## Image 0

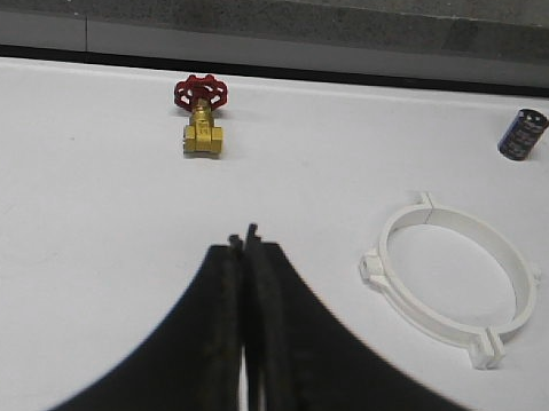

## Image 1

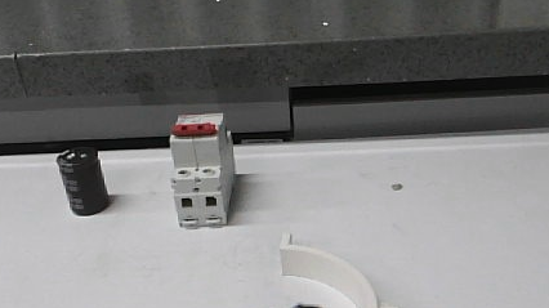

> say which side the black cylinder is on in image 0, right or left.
Right.
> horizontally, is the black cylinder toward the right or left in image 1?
Left.
